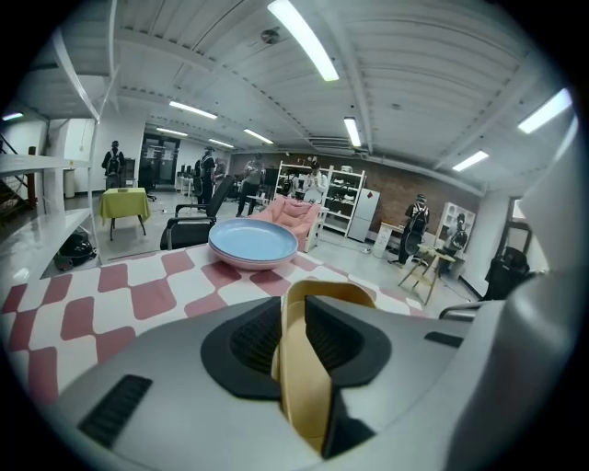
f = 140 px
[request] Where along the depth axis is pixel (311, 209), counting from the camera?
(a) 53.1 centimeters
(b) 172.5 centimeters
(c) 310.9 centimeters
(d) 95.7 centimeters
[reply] (b)
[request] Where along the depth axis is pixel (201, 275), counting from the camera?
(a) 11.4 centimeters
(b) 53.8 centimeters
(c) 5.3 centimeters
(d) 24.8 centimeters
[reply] (d)
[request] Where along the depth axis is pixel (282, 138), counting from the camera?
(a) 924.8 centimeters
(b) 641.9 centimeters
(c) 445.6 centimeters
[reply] (c)
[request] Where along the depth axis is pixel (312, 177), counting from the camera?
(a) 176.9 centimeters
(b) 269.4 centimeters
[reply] (b)
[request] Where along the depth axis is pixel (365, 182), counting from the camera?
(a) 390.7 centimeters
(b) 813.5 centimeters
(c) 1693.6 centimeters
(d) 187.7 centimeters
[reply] (a)
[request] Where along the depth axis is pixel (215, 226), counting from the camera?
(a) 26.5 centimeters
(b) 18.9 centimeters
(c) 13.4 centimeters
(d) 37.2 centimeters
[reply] (d)
